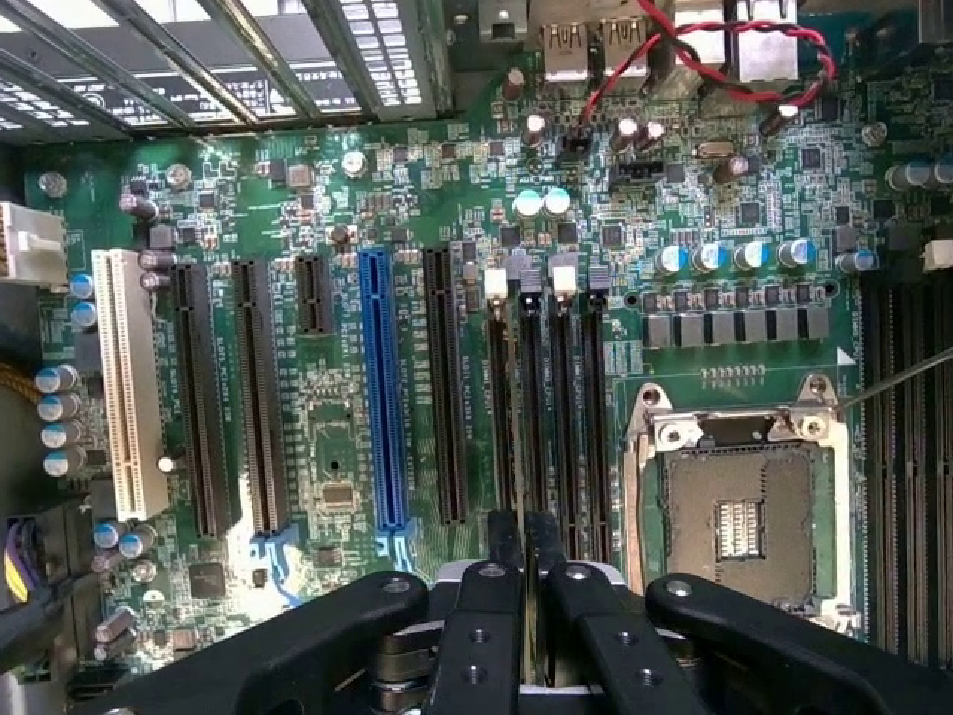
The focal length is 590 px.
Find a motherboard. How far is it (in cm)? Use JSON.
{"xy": [346, 341], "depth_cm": 19.8}
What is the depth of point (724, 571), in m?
0.200
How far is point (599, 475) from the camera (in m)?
0.197
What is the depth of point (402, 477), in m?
0.195
